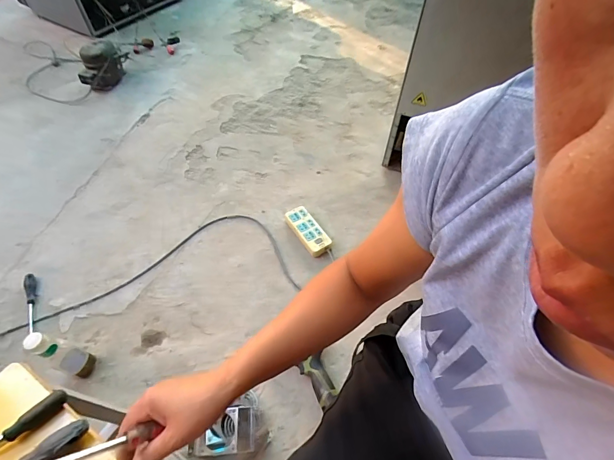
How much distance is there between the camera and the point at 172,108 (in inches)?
58.66

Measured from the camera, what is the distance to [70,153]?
4.630 ft

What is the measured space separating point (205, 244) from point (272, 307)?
1.050 ft

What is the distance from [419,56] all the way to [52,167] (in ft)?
4.797

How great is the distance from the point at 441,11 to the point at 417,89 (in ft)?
0.721

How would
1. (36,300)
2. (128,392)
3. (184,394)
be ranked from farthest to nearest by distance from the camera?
(36,300), (128,392), (184,394)

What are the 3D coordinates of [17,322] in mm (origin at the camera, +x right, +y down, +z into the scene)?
(-804, 258, 929)

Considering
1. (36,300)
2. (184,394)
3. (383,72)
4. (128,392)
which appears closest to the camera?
(184,394)

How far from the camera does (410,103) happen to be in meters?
1.053

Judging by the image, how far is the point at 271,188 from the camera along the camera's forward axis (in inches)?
48.98

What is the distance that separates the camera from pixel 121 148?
1.350 meters

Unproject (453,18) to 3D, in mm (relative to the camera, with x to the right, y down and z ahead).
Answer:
(357, -515, 816)

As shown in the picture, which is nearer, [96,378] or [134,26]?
[96,378]

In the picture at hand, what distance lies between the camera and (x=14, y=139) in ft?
4.597

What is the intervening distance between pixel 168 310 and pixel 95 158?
2.705ft

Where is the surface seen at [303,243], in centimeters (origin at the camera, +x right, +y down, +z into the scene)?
(-1.0, 4.5, 110.3)

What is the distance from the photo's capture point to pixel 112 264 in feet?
3.473

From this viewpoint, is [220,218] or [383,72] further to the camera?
[383,72]

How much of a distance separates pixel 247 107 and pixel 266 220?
25.91 inches

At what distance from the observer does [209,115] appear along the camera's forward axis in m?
1.492

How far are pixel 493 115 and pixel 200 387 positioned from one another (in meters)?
0.372

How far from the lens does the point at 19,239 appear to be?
44.98 inches

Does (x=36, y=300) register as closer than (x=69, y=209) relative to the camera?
Yes
